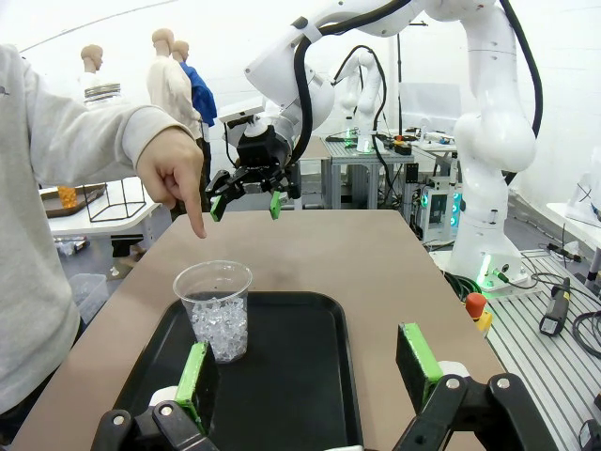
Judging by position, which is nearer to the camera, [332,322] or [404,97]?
[332,322]

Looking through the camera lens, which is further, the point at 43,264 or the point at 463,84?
the point at 463,84

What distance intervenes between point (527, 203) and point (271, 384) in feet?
10.450

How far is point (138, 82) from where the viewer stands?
10.795 ft

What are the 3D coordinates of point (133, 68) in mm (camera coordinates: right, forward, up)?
(-1903, 3218, 1856)

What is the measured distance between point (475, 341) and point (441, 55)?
3.773m

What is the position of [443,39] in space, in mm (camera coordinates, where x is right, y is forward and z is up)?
(1587, 3159, 2151)

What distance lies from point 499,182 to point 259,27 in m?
3.331

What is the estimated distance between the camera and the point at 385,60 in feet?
10.836

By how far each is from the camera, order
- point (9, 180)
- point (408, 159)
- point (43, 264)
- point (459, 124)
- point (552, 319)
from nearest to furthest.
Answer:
point (9, 180) → point (43, 264) → point (552, 319) → point (459, 124) → point (408, 159)

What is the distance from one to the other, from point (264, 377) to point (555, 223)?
294.9 cm

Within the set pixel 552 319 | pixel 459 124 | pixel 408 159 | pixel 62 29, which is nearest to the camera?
pixel 552 319

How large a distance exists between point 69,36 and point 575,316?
16.145ft

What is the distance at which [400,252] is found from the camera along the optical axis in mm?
660

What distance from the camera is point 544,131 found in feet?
7.533

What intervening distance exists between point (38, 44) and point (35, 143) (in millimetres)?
4529

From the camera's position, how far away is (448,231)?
2.488 meters

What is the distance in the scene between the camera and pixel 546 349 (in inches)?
19.96

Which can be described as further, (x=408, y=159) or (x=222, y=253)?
(x=408, y=159)

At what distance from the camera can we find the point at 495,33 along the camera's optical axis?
49.8cm

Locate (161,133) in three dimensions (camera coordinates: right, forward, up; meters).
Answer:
(-0.163, 0.359, 0.113)

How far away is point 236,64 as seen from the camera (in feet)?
10.818

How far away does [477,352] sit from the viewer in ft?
1.279
